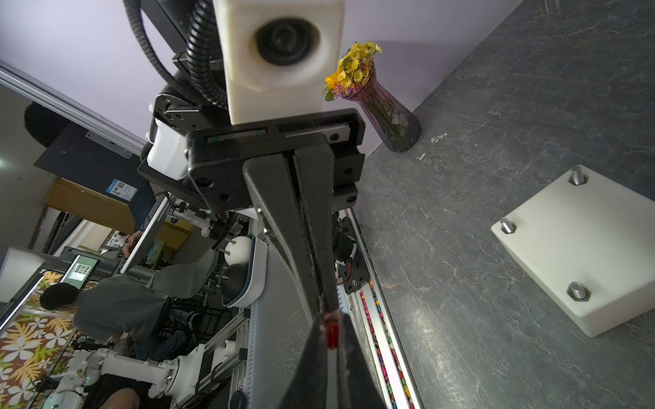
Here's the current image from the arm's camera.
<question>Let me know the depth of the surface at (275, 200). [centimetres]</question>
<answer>approx. 10.7 cm</answer>
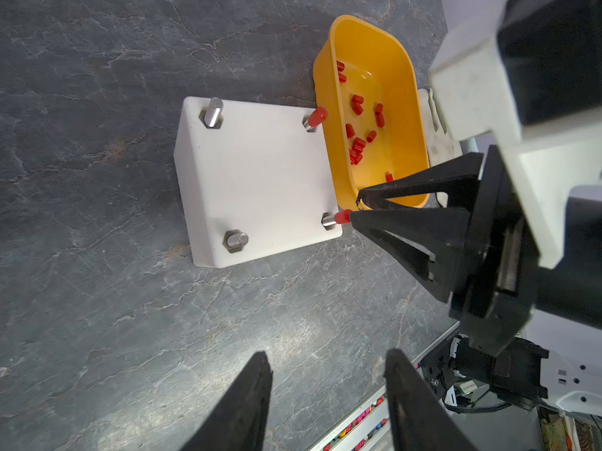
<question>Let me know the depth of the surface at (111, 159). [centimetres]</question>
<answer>approx. 24.1 cm</answer>
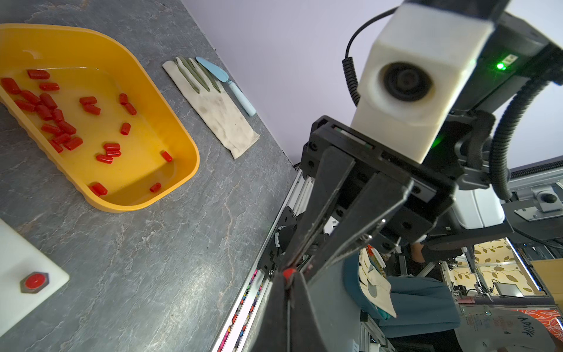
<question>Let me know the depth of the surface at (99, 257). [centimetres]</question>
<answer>approx. 26.7 cm</answer>
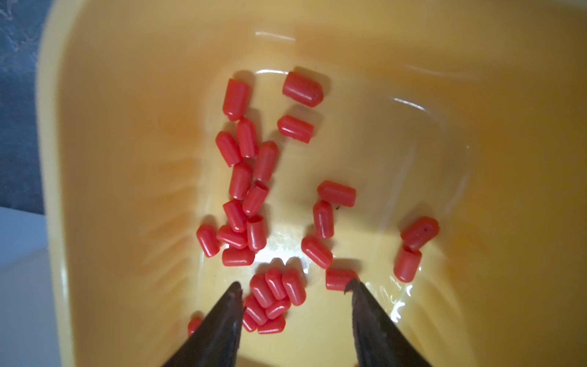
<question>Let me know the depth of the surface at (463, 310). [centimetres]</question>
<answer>approx. 9.8 cm</answer>
